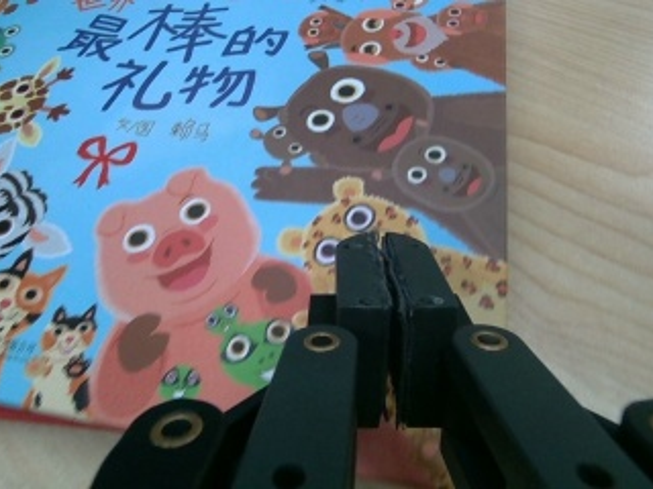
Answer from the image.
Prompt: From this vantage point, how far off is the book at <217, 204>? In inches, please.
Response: 5.4 in.

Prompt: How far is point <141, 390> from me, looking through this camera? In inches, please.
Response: About 4.4 in from the camera.

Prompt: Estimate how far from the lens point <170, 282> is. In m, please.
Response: Somewhere near 0.125 m.

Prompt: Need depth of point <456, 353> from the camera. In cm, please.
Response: It's 6.6 cm away.

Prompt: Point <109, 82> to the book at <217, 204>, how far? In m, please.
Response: My estimate is 0.082 m.

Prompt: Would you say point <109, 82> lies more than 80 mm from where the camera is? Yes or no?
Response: Yes

